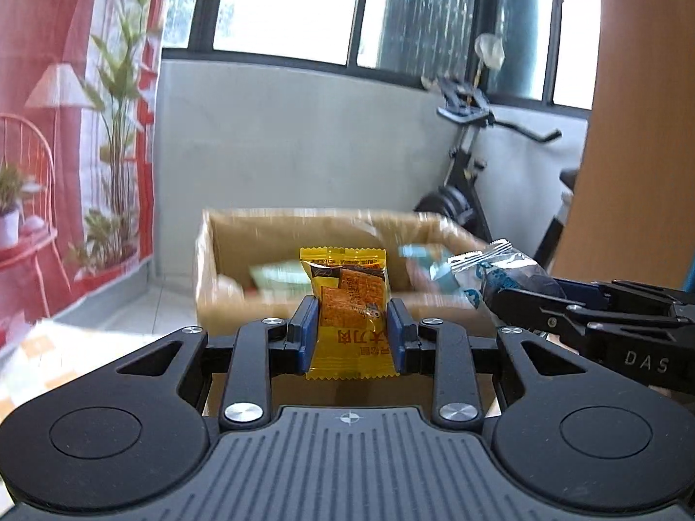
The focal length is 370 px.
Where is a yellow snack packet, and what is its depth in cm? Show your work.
Position in the image: (347, 277)
Edge pixels: (346, 248), (352, 378)
Span in the image = √((352 − 346)² + (378 − 248)²) = 130 px
Real span ≈ 5.5 cm
Distance from the camera = focal length × real span / span in the image = 370 × 5.5 / 130 = 15.7 cm
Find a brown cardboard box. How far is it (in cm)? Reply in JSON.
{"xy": [234, 240], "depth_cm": 37.3}
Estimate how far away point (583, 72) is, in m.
1.252
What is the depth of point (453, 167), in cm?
148.9
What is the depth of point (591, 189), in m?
0.577
